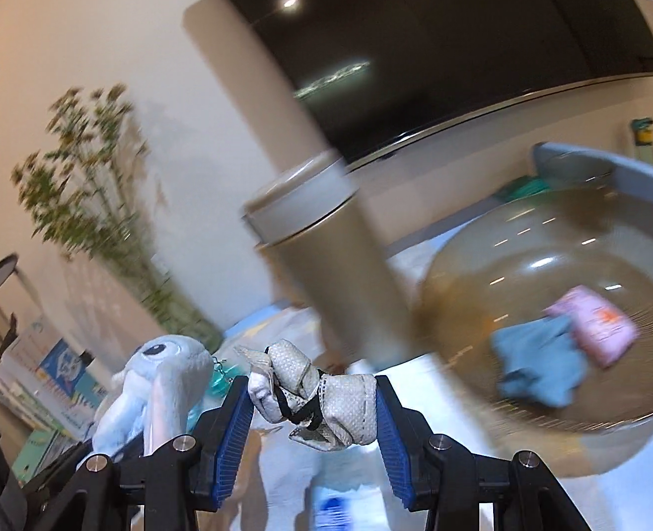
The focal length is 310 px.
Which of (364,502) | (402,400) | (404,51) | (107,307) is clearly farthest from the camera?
(107,307)

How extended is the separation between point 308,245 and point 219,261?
0.408 meters

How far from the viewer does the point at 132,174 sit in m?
0.452

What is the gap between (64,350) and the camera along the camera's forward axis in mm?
545

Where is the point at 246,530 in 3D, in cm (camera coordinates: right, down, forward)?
(-6.5, 22.0, 17.9)

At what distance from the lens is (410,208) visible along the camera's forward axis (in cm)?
51.7

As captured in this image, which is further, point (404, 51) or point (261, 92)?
point (261, 92)

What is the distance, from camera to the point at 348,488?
0.447ft

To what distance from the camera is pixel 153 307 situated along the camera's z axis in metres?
0.496

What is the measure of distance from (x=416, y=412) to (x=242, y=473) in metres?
0.245

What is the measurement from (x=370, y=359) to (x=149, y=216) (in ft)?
1.605

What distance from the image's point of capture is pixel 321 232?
177 millimetres

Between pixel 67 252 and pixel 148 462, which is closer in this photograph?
pixel 148 462

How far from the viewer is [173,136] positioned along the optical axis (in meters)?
0.450

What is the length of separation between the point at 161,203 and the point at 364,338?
46.3 centimetres

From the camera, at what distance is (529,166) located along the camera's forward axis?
48.0 cm

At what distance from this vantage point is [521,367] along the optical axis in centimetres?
17.0

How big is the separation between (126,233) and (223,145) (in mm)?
220

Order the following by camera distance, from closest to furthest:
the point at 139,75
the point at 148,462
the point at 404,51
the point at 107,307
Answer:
the point at 148,462, the point at 404,51, the point at 139,75, the point at 107,307

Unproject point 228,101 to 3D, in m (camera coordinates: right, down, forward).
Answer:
(-0.153, -0.274, 0.435)

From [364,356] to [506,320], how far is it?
152mm

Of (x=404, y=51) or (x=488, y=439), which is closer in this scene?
(x=488, y=439)

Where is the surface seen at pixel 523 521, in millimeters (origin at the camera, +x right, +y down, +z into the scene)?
(45, 53, 39)
